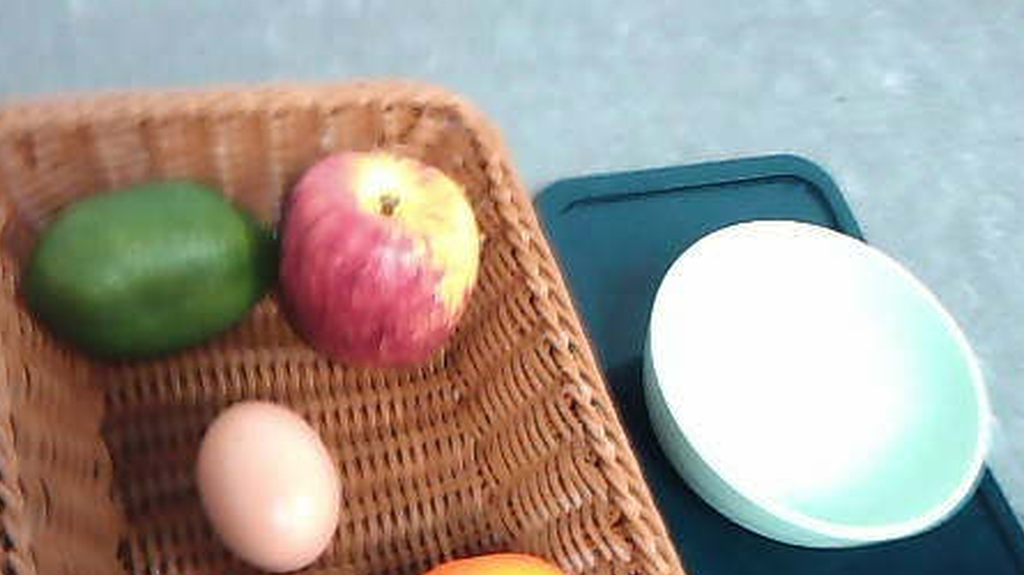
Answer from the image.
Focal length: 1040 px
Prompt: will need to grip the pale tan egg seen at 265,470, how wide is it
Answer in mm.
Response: 42 mm

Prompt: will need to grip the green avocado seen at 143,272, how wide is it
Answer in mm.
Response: 55 mm

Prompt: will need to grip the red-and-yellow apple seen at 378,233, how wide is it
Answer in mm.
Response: 67 mm

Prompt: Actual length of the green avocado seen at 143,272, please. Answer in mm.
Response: 83 mm

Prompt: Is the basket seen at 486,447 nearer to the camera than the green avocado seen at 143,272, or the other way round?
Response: The green avocado

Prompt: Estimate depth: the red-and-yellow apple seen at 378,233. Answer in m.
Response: 0.347 m

